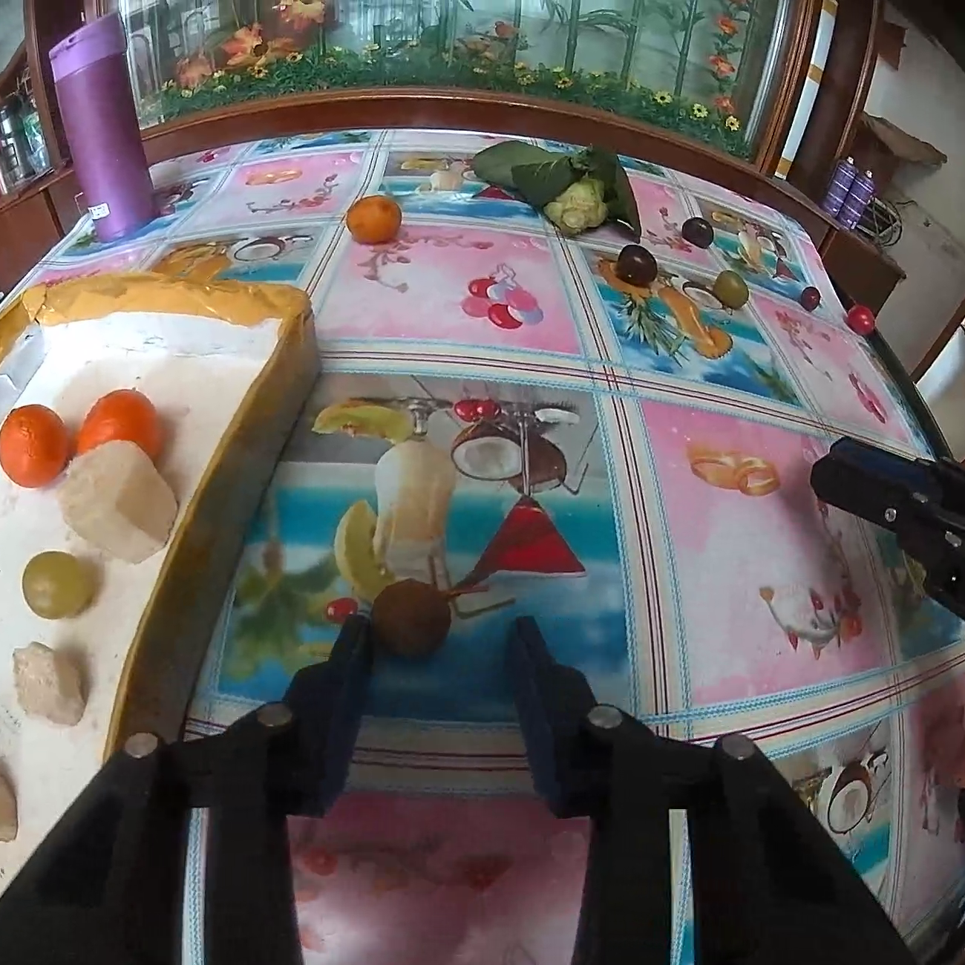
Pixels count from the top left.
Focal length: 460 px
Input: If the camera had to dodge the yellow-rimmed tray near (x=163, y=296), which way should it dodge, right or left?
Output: right
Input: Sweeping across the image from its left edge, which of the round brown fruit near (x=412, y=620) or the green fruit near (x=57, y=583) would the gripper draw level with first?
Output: the green fruit
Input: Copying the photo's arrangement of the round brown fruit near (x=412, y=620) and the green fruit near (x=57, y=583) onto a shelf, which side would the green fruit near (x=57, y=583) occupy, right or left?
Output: left
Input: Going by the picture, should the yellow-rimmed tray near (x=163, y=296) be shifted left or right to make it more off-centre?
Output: left
